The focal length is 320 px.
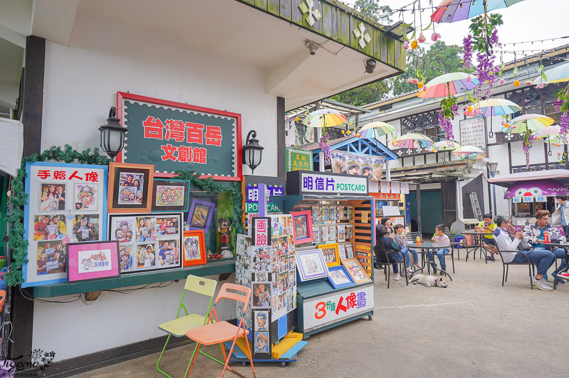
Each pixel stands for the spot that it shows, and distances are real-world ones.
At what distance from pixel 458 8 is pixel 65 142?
186 inches

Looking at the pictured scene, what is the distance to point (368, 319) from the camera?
5.06 m

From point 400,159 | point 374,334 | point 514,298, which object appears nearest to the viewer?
point 374,334

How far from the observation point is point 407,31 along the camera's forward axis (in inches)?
193

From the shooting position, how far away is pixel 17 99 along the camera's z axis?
5.19 metres

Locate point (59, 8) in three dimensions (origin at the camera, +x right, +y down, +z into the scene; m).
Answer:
(-2.16, -1.73, 3.05)

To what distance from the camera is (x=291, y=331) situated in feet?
13.9

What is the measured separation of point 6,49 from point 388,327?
6.43 meters

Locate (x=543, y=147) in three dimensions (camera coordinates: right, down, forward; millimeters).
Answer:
(10067, -1613, 12449)

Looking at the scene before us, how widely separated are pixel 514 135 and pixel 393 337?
12.3 m

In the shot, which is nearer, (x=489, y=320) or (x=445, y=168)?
(x=489, y=320)

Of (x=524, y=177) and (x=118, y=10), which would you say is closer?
(x=118, y=10)

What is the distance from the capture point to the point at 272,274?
3.79 meters

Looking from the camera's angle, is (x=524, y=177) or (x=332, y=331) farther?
(x=524, y=177)

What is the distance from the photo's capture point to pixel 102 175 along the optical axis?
359 centimetres

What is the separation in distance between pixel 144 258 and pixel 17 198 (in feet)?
4.51

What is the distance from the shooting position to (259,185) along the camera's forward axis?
4.47 m

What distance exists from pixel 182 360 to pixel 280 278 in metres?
1.48

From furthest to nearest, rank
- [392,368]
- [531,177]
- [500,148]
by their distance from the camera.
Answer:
1. [500,148]
2. [531,177]
3. [392,368]

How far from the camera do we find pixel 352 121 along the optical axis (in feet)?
49.3

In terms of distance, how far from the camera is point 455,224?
43.7ft

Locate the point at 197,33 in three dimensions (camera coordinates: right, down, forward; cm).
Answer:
(-112, -202, 412)

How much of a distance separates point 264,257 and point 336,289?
1395mm
